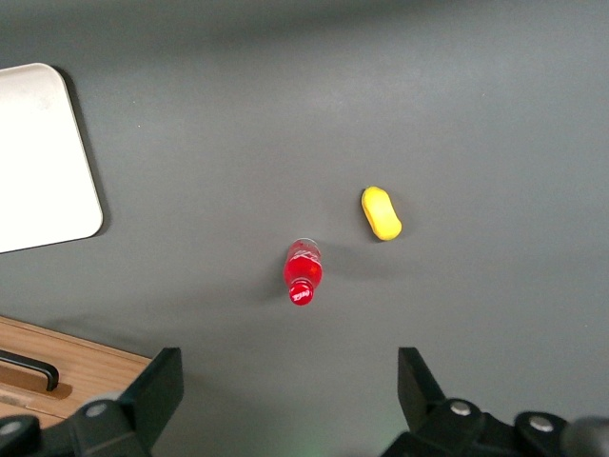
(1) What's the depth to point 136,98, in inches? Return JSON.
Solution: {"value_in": 21.6}
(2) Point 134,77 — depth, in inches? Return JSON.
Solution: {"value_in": 21.4}
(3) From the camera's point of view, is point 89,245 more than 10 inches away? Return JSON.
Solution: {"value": true}
